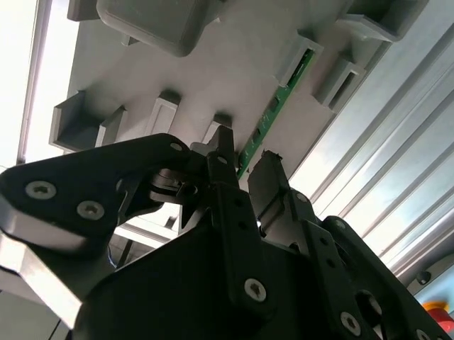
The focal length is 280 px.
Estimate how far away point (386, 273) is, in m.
0.10
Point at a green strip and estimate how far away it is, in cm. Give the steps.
Location: (282, 93)
Endpoints: (239, 166), (309, 49)
Apparent span = sqrt((309 - 239)^2 + (166 - 49)^2) = 136 px
Actual span: about 10.6 cm
Distance from the camera = focal length * actual span / apparent span = 280 * 10.6 / 136 = 21.8 cm
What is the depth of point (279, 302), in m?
0.07
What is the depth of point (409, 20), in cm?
16.7
